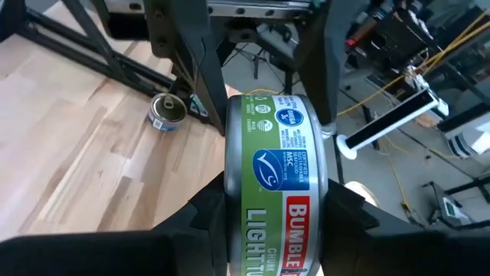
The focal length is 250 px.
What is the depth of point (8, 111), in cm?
44.2
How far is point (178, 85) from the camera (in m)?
0.605
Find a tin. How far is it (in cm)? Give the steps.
Position in the image: (276, 179)
Endpoints: (224, 185), (327, 185)
Span in pixels = 327 - 224 = 103 px
Actual span ~ 3.5 cm
Distance = focal length * actual span / span in pixels = 250 * 3.5 / 103 = 8.5 cm
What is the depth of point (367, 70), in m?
2.916
